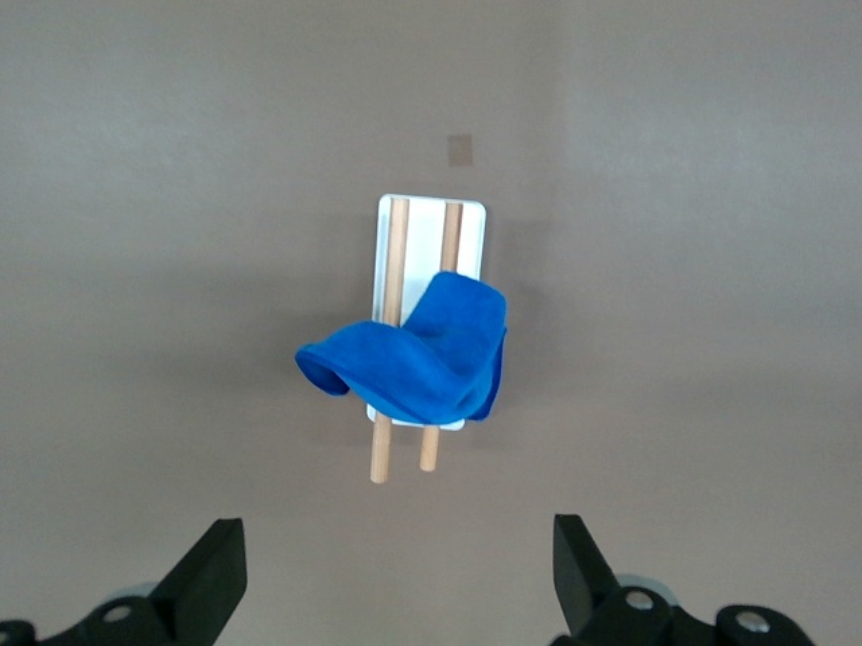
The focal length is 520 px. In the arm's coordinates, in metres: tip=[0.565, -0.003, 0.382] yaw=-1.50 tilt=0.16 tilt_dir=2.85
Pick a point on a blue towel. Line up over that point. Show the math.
Blue towel: at (428, 370)
Where the gripper would land: (439, 336)
Gap right in the picture ≈ -0.006 m
Gap up in the picture ≈ -0.018 m
Picture right, in the arm's axes = (cos(yaw), sin(yaw)) = (cos(-1.50), sin(-1.50)) = (0.071, -0.997)
Picture up, in the arm's axes = (-sin(yaw), cos(yaw)) = (0.997, 0.071)
Move = gap right × picture right + gap up × picture up = -0.006 × (0.071, -0.997) + (-0.018) × (0.997, 0.071) = (-0.018, 0.005) m
Target = tip + move = (0.565, -0.003) + (-0.018, 0.005) = (0.547, 0.002) m
Distance to move = √((-0.018)² + 0.005²) = 0.019 m
Lined up before the move (within 0.02 m)? 0.019 < 0.02, so yes
